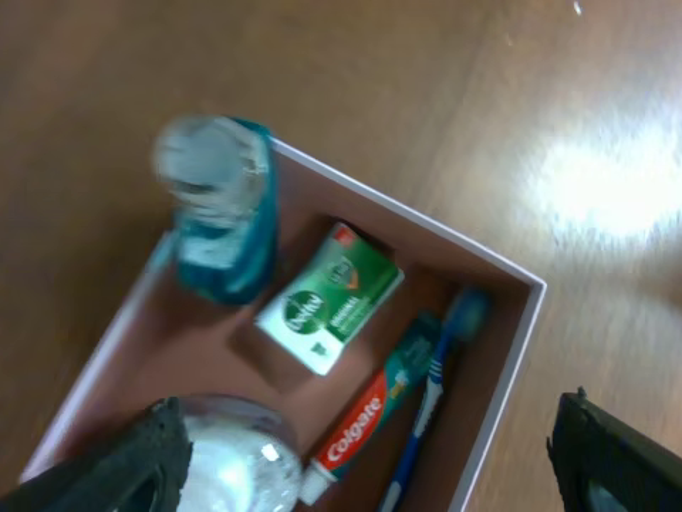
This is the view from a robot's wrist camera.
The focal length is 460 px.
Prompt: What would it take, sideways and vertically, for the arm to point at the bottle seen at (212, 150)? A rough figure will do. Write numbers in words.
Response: left by five centimetres and up by four centimetres

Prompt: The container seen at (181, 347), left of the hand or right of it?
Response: left

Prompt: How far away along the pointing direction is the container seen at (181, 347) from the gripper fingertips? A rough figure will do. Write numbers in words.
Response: seventeen centimetres

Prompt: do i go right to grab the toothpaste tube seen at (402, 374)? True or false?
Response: true

